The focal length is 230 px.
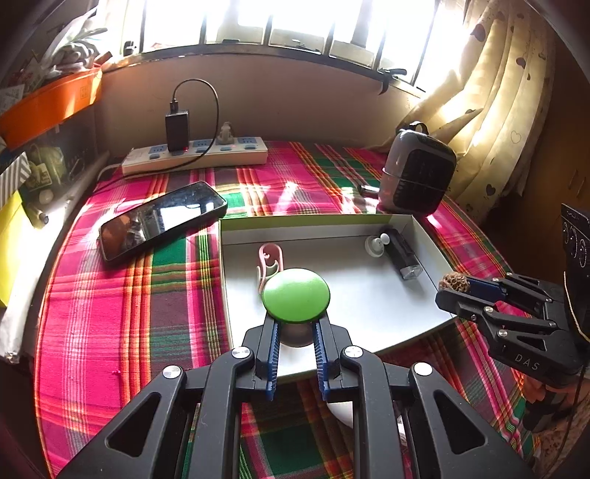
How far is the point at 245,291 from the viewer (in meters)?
0.20

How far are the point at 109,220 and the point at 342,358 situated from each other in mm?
290

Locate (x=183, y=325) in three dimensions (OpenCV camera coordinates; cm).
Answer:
(-9.2, 6.2, 16.5)

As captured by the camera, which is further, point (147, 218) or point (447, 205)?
point (447, 205)

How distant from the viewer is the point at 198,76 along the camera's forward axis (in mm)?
338

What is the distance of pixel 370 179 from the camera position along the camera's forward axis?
1.343 ft

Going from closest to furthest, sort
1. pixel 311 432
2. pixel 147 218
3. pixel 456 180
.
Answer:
pixel 311 432 < pixel 147 218 < pixel 456 180

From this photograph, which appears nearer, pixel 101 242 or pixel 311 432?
pixel 311 432

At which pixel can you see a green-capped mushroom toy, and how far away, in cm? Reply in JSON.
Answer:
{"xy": [295, 295], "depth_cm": 11.0}

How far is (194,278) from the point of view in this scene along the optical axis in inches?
7.80

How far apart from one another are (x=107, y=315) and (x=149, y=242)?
0.298 ft

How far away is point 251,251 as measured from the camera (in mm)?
228

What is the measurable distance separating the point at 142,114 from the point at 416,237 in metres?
0.57

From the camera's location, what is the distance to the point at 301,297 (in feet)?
0.36

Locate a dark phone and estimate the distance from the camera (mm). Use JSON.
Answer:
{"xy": [162, 221], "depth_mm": 224}

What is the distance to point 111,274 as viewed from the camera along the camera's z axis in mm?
176

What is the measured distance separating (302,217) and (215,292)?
112mm

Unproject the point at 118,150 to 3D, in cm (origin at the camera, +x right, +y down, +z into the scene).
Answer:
(-41.7, -23.6, 37.6)

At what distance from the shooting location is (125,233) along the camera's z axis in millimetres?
202
